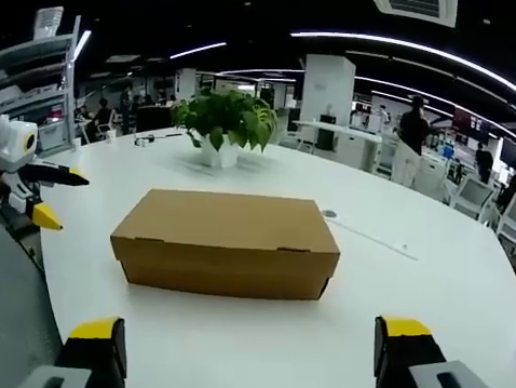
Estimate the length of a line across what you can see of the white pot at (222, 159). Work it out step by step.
Physical span ~ 13.1 cm
Edge pixels: (202, 154), (238, 150)
Apparent span = sqrt((238 - 202)**2 + (154 - 150)**2) = 36 px
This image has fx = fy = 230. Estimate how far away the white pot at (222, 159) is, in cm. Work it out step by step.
Distance = focal length * physical span / apparent span = 230 * 13.1 / 36 = 83.7 cm
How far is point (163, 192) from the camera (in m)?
0.377
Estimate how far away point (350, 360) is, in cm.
22.1
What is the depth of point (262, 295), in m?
0.305
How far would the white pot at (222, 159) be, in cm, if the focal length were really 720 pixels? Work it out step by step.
Distance = focal length * physical span / apparent span = 720 * 13.1 / 36 = 262.0 cm
